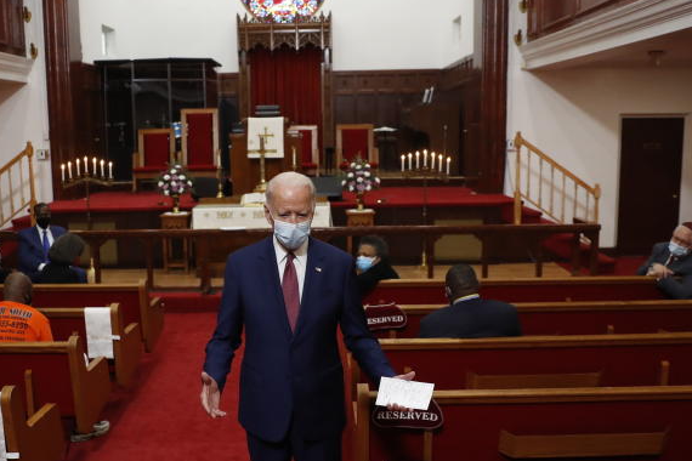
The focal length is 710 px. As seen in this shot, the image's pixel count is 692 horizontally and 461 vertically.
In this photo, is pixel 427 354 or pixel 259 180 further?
pixel 259 180

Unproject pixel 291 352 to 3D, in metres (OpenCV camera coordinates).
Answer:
(-0.17, 0.38, 2.17)

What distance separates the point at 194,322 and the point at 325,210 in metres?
2.49

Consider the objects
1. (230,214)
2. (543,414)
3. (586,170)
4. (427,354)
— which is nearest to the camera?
(543,414)

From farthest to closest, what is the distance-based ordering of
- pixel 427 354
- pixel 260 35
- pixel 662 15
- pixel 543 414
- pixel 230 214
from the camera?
pixel 260 35, pixel 230 214, pixel 662 15, pixel 427 354, pixel 543 414

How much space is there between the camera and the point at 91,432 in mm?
3813

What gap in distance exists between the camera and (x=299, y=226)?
2.20 meters

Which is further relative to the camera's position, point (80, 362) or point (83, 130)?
point (83, 130)

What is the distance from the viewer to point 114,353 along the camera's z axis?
13.6ft

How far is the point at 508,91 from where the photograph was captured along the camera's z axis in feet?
33.6

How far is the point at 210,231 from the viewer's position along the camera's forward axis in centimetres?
683

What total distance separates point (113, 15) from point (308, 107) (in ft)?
13.1

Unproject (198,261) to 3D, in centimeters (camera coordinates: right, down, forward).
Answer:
(-175, 37, 824)

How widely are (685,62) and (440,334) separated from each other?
761 cm

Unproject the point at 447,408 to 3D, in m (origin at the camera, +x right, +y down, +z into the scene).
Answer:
(0.37, 0.66, 2.65)

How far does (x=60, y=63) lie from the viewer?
1005 cm

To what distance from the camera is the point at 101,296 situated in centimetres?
484

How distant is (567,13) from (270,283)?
7.19 metres

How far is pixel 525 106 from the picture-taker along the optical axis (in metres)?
10.2

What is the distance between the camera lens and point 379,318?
3.39 meters

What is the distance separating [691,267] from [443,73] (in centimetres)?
871

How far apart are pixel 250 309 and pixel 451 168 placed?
9.94 meters

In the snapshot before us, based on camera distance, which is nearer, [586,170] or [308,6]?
[586,170]
